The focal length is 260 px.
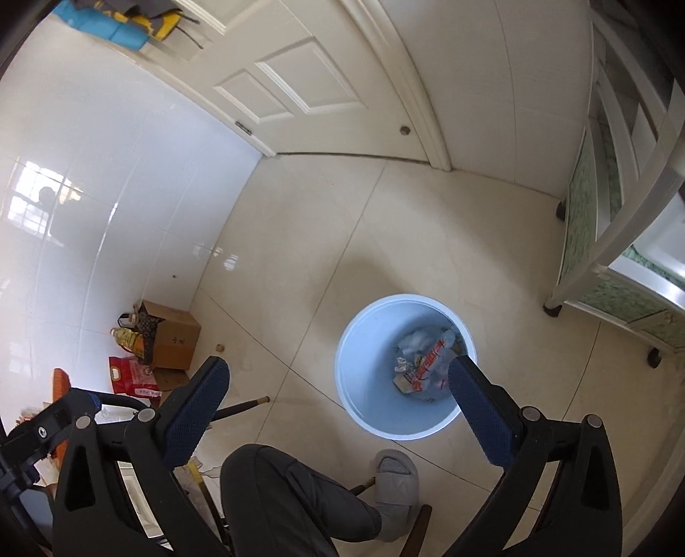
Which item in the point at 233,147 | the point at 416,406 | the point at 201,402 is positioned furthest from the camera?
the point at 233,147

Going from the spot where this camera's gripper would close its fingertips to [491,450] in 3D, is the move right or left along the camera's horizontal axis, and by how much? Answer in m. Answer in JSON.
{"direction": "right", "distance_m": 0.053}

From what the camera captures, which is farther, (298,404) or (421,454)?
(298,404)

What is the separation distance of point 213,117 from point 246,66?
542 millimetres

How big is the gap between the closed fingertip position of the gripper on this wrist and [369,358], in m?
0.46

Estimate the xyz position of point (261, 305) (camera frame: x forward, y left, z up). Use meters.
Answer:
(0.989, 0.289, -0.095)

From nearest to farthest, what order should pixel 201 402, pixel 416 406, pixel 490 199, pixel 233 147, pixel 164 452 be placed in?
1. pixel 164 452
2. pixel 201 402
3. pixel 416 406
4. pixel 490 199
5. pixel 233 147

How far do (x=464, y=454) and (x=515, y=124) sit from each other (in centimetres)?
79.6

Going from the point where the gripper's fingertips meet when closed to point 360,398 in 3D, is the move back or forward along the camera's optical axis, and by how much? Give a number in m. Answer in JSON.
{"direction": "forward", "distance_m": 0.347}

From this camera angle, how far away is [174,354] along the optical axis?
1061mm

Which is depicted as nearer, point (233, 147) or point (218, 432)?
point (218, 432)

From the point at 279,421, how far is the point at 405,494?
489mm

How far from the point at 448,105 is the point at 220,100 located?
2.990ft

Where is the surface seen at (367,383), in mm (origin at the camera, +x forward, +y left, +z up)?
(531, -66, -218)

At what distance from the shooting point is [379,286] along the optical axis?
0.77m

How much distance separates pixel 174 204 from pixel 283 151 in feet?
1.95

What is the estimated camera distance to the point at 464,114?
0.47 metres

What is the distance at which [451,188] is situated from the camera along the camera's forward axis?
0.72 m

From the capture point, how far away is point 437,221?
71.9cm

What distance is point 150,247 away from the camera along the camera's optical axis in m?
1.02

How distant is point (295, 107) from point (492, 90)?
2.152 feet

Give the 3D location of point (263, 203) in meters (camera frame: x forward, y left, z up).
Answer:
(1.170, 0.339, 0.365)

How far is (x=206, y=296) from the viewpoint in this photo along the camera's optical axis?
1.21 metres

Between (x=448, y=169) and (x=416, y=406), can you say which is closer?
(x=416, y=406)

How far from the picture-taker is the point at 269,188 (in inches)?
46.55

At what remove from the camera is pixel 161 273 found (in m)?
1.10

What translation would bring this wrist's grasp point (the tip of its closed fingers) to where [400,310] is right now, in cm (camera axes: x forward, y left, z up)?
(35.6, -11.9, -1.9)
